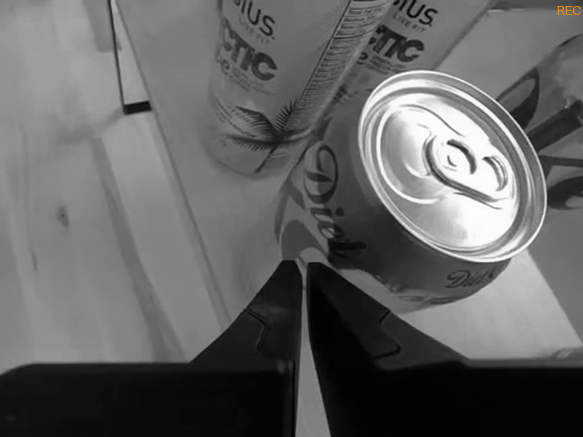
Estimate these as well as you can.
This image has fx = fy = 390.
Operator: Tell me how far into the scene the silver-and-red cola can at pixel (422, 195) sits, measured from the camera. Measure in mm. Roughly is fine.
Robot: 99
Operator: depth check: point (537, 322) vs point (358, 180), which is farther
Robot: point (537, 322)
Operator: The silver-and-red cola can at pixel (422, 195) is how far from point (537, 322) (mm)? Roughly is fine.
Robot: 195
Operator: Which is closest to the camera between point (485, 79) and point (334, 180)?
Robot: point (334, 180)
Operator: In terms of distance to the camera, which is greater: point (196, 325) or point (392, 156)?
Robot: point (196, 325)
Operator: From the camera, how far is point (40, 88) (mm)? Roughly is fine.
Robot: 352
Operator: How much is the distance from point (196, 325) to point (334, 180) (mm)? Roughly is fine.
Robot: 255
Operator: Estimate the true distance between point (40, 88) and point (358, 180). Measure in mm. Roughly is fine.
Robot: 373
